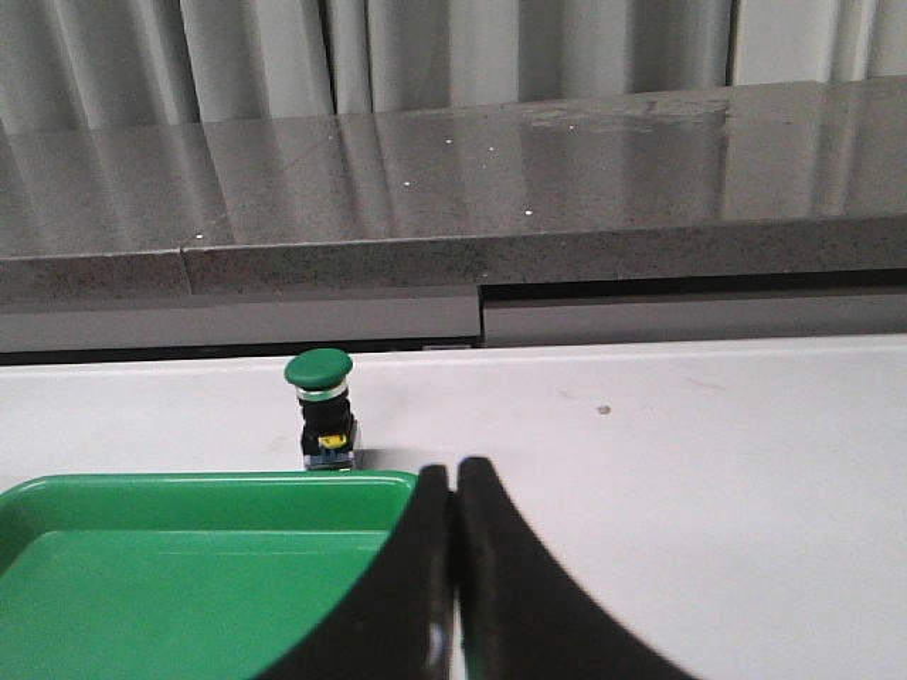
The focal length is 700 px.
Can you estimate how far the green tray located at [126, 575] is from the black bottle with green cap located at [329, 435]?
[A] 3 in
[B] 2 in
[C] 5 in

C

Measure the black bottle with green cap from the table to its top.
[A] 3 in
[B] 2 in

A

